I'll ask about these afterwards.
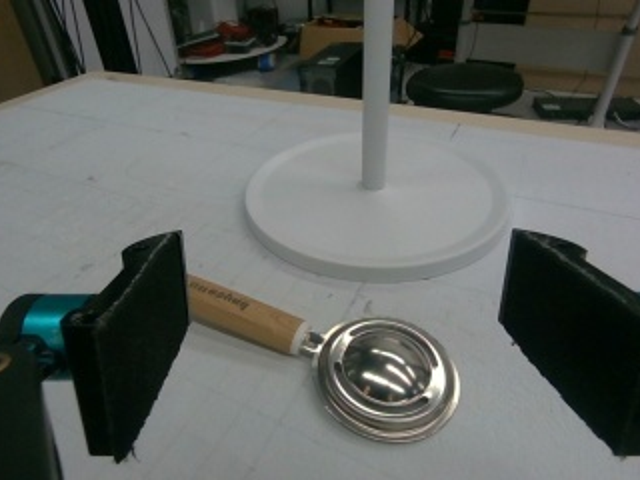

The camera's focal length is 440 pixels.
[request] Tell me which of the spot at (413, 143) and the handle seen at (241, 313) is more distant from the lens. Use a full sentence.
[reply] Of the spot at (413, 143) and the handle seen at (241, 313), the one sitting further away is the spot at (413, 143).
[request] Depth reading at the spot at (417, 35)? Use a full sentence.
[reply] The depth of the spot at (417, 35) is 262.1 centimeters.
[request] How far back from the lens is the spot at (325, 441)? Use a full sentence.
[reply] Looking through the camera, the spot at (325, 441) is about 19.4 centimeters away.
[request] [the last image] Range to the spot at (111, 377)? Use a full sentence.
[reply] The distance from the camera to the spot at (111, 377) comes out to 6.4 centimeters.
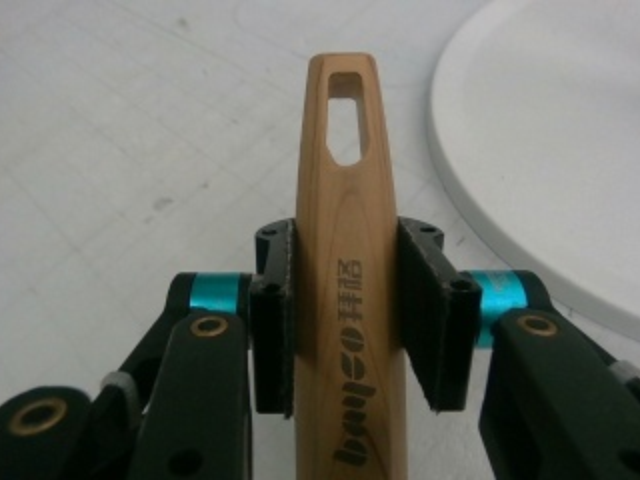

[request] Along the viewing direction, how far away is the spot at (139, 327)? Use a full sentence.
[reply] The camera sees the spot at (139, 327) at a depth of 16.0 centimeters.
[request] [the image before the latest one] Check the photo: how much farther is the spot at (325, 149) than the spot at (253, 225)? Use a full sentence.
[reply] Along the depth axis, the spot at (325, 149) lies beyond the spot at (253, 225) by 9.1 centimeters.
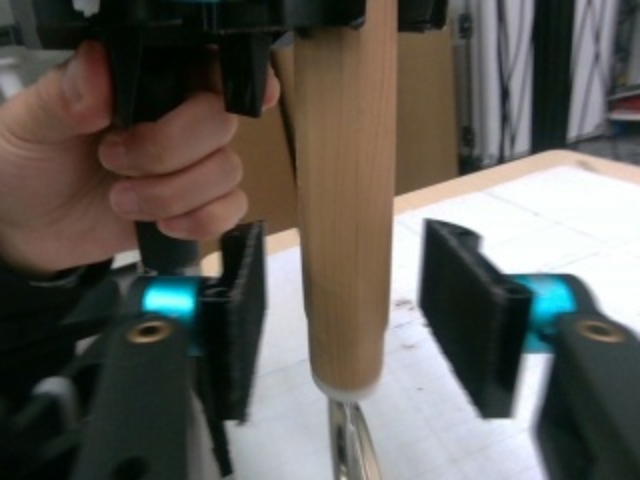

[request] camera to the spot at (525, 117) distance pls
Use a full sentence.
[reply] The distance from the camera to the spot at (525, 117) comes out to 138.8 centimeters.
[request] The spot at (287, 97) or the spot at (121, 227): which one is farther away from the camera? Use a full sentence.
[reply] Between the spot at (287, 97) and the spot at (121, 227), the greater distance from the camera belongs to the spot at (287, 97).
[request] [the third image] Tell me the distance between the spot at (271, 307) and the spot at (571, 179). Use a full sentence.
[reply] From the spot at (271, 307) to the spot at (571, 179) it is 42.0 centimeters.
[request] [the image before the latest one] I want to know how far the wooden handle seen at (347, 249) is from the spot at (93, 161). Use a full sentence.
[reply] Between the wooden handle seen at (347, 249) and the spot at (93, 161), the distance is 17.4 centimeters.
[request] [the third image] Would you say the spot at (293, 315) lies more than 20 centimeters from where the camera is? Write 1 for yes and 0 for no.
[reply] 1
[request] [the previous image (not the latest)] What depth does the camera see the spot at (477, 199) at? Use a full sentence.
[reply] From the lens, the spot at (477, 199) is about 15.8 centimeters away.
